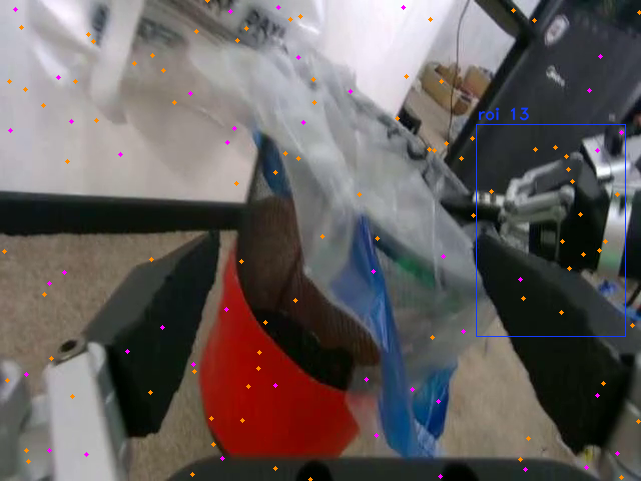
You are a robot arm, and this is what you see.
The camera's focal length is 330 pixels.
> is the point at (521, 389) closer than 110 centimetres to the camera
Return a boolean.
true
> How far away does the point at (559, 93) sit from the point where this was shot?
roughly 66.1 centimetres
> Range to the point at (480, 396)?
roughly 74.8 centimetres
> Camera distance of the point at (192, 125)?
roughly 48.3 centimetres
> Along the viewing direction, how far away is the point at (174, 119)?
roughly 46.0 centimetres
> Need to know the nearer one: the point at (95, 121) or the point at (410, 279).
the point at (410, 279)
